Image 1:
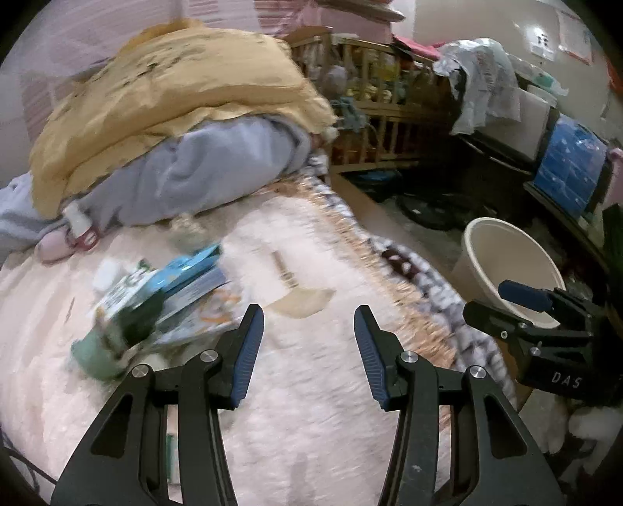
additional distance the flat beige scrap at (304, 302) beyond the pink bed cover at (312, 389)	7.2 cm
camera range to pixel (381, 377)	7.0 cm
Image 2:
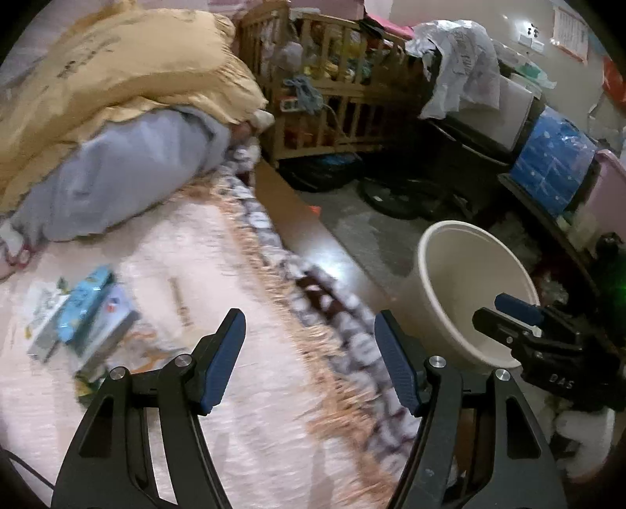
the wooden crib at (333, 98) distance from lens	83.2 cm
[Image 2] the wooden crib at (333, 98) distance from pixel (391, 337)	100.3 cm
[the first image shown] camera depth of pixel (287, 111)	35.0 cm
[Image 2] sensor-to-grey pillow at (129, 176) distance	22.5 cm
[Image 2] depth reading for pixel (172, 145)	25.7 cm
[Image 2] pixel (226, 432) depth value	14.4 cm
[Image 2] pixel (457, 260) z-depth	41.9 cm
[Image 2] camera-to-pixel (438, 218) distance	114.4 cm
